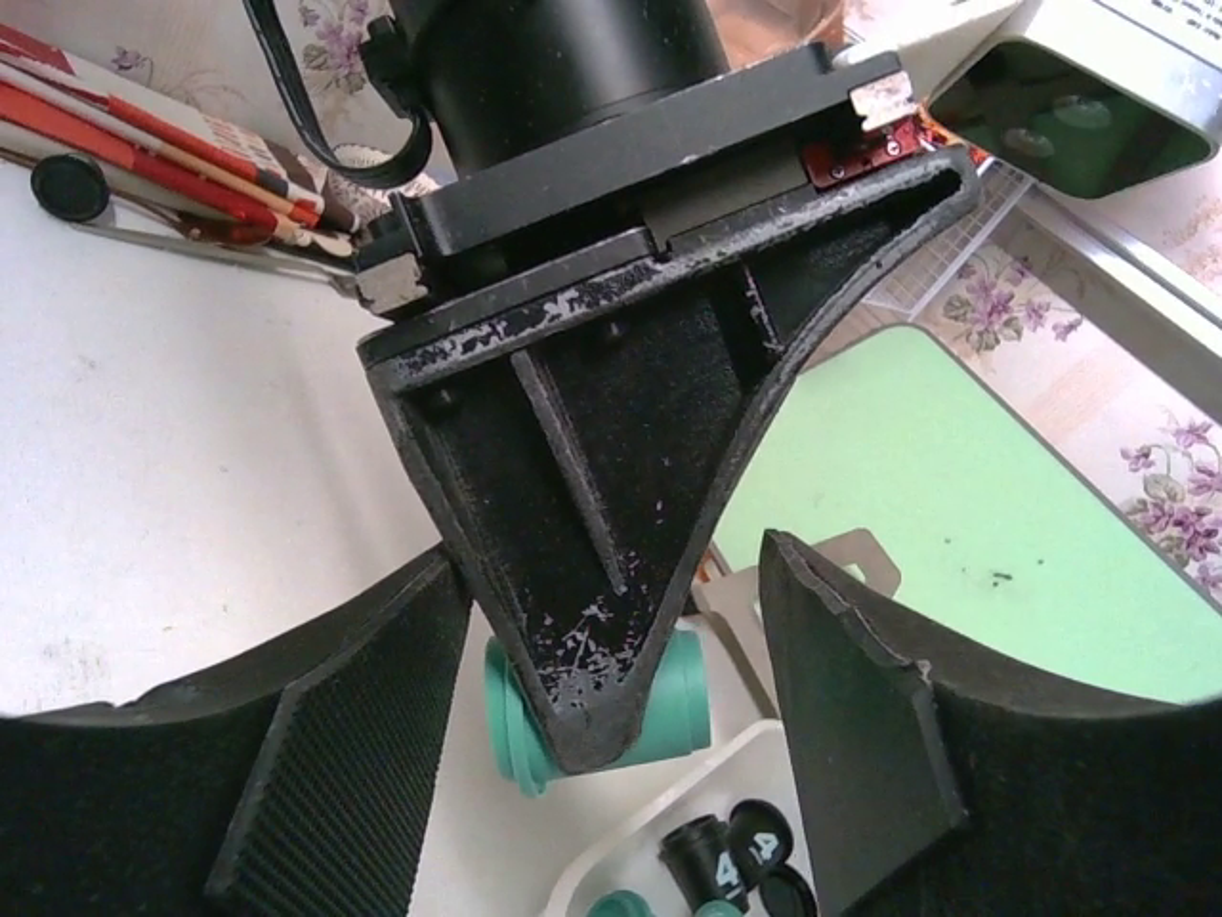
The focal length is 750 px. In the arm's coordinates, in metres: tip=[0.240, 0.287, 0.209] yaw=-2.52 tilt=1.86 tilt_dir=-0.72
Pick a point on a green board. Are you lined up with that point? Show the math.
Green board: at (888, 444)
Spot straight below the gripper: (587, 553)
Gap right in the picture ≈ 0.261 m
Gap up in the picture ≈ 0.361 m
Picture right, in the arm's axes = (cos(yaw), sin(yaw)) = (cos(-2.52), sin(-2.52)) = (-0.813, -0.582)
Picture up, in the arm's axes = (-sin(yaw), cos(yaw)) = (0.582, -0.813)
Move = gap right × picture right + gap up × picture up = 0.261 × (-0.813, -0.582) + 0.361 × (0.582, -0.813) = (-0.002, -0.445) m
New position = tip + move = (0.240, 0.287) + (-0.002, -0.445) = (0.238, -0.158) m
Length of the move = √((-0.002)² + (-0.445)²) = 0.445 m
Lined up (within 0.02 m)? 0.445 ≥ 0.02, so no
